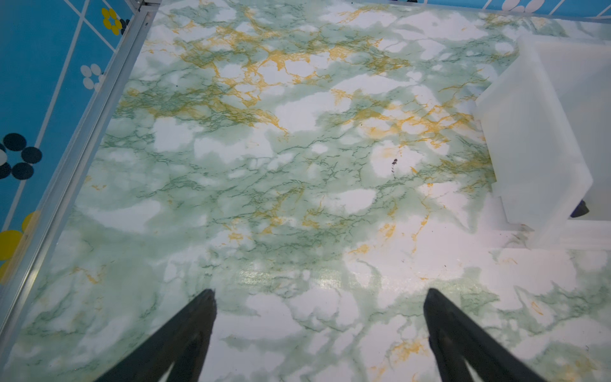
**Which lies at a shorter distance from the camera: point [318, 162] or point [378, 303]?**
Point [378, 303].

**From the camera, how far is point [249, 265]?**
Roughly 197 millimetres.

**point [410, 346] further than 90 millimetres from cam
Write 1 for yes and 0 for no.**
1

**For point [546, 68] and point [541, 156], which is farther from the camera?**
Point [546, 68].

